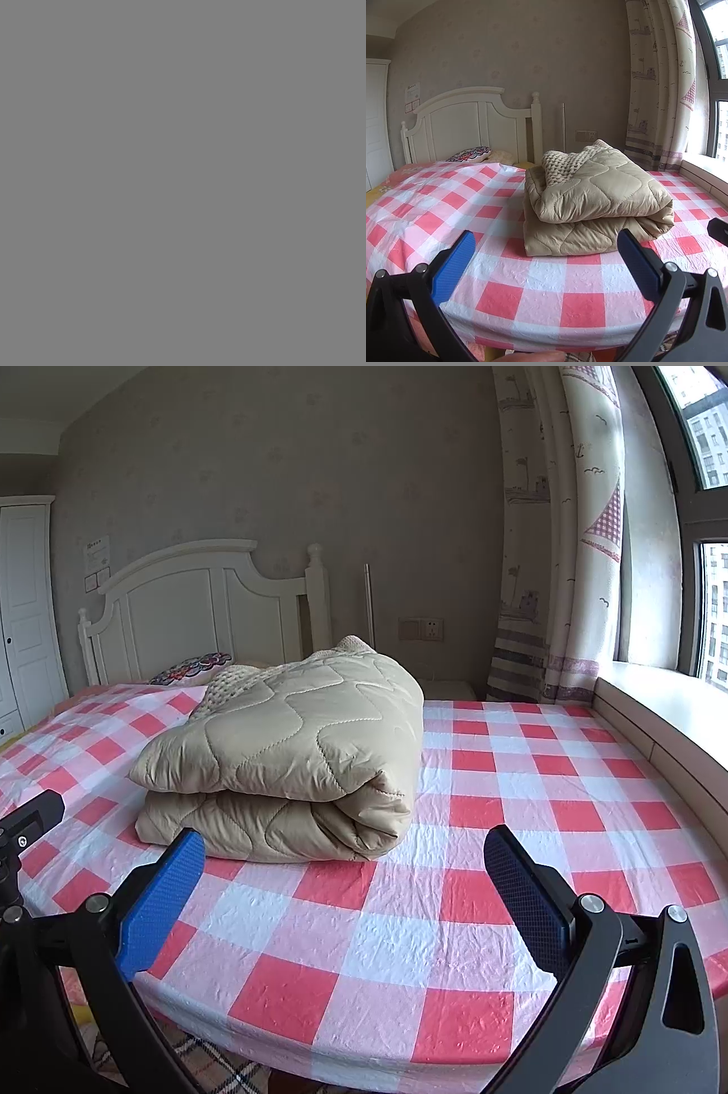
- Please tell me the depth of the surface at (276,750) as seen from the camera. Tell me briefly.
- Maybe 229 mm.
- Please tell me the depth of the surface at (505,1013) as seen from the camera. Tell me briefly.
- Maybe 131 mm.
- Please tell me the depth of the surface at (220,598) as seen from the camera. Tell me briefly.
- Maybe 1287 mm.
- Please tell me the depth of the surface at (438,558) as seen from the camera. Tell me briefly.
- Maybe 1137 mm.
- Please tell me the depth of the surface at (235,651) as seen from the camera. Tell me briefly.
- Maybe 1361 mm.
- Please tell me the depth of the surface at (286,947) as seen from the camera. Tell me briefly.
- Maybe 184 mm.
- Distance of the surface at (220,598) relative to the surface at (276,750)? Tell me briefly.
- It comes to 1317 mm.
